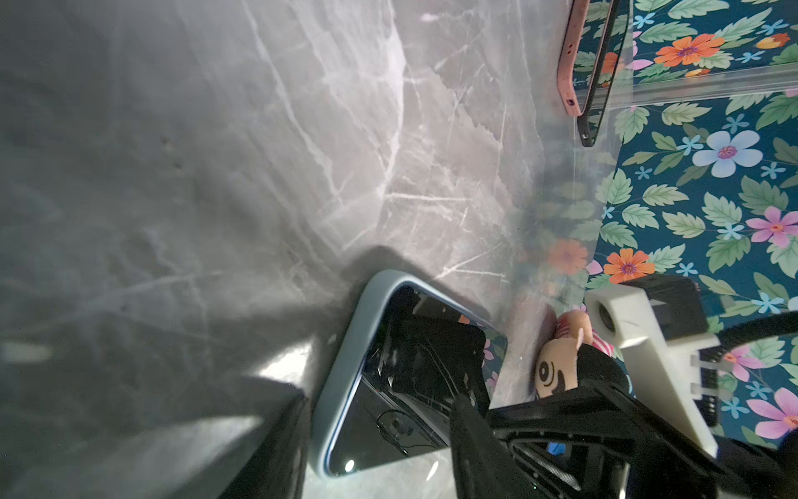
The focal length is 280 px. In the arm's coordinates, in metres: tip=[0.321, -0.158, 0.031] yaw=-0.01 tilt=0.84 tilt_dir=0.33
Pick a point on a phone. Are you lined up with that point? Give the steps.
Phone: pixel (411, 344)
Spot straight below the gripper: (361, 398)
Offset right in the picture ≈ 0.022 m
Offset up in the picture ≈ 0.014 m
Picture right, in the arm's axes = (cos(yaw), sin(yaw)) = (cos(-0.01), sin(-0.01)) = (1.000, -0.010)
Picture up, in the arm's axes = (-sin(yaw), cos(yaw)) = (0.010, 1.000)
Move = offset right × picture right + offset up × picture up = 0.022 × (1.000, -0.010) + 0.014 × (0.010, 1.000) = (0.022, 0.014) m
Goal = tip + move = (0.321, -0.158) + (0.022, 0.014) = (0.343, -0.144) m
Length of the move = √(0.022² + 0.014²) = 0.026 m
Lined up (within 0.02 m)? 0.026 ≥ 0.02, so no
